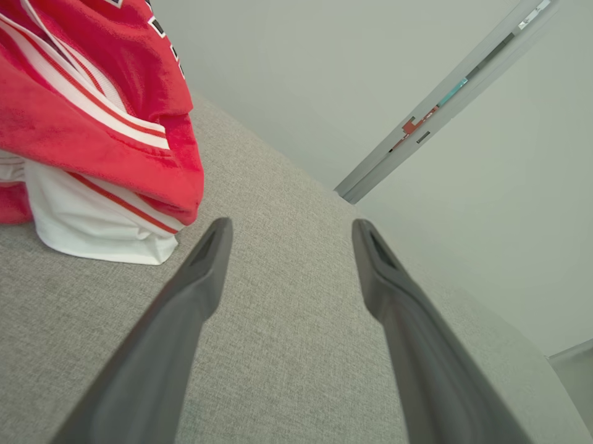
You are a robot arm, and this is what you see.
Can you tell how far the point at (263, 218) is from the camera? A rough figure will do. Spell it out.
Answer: Twelve inches.
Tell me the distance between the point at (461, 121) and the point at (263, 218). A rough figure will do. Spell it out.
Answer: Twenty-three inches.
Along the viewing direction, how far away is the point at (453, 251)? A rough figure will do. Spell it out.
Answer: Thirty-five inches.
